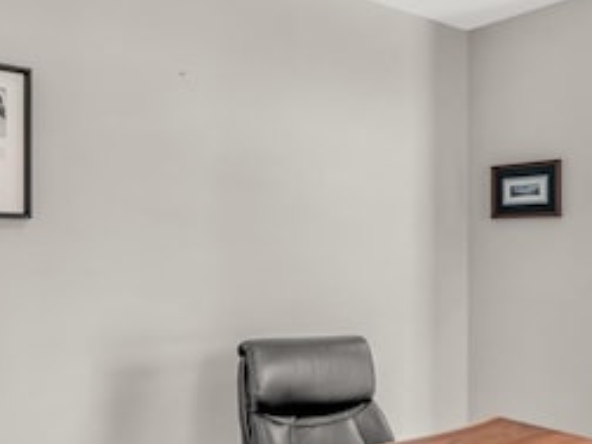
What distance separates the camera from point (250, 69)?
10.2 ft

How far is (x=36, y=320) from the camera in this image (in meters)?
2.59

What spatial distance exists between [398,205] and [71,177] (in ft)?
5.36

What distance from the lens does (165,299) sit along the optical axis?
2862 millimetres

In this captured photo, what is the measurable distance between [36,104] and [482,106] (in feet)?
7.61

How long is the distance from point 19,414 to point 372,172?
1.87m

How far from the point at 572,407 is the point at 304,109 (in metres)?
1.94

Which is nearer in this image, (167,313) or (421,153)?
(167,313)

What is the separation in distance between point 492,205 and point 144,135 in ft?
6.23

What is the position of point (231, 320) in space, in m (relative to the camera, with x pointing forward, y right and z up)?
(3.03, -0.25, -0.42)

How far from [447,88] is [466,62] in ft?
0.74

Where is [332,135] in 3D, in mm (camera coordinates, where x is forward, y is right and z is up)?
(3365, 193, 418)

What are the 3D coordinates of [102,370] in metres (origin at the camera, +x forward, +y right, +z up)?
(2.71, -0.70, -0.55)

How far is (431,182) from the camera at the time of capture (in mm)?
3743

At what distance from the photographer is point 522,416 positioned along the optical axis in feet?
11.5

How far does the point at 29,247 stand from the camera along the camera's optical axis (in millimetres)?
2583

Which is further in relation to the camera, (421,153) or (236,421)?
(421,153)

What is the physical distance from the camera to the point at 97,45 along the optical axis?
273 centimetres

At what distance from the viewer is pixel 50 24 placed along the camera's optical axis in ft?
8.67

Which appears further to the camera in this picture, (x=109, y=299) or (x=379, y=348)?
(x=379, y=348)

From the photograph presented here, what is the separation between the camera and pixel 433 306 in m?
3.72
